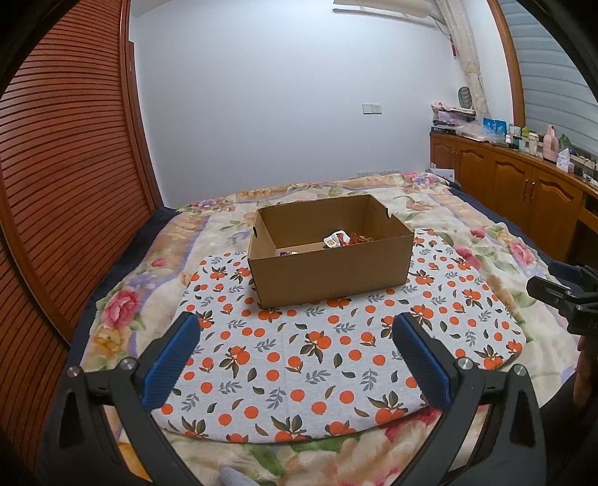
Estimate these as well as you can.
Relative to the camera, the spot at pixel (345, 372) sits at a depth of 31 cm.
Relative to the camera, the spot at pixel (255, 81) sits at a depth of 145 cm.
Between the spot at pixel (447, 161) and the spot at pixel (201, 290), the lens is nearest to the spot at pixel (201, 290).
The distance from the spot at pixel (330, 301) to the spot at pixel (447, 161) is 190 cm.
The picture puts the spot at pixel (330, 301) at a depth of 45 cm.
When the spot at pixel (198, 250) and the spot at pixel (390, 76) are compared by distance to the camera, the closer is the spot at pixel (198, 250).
Straight-line distance, the spot at pixel (345, 372) to the spot at pixel (201, 290): 38 cm.
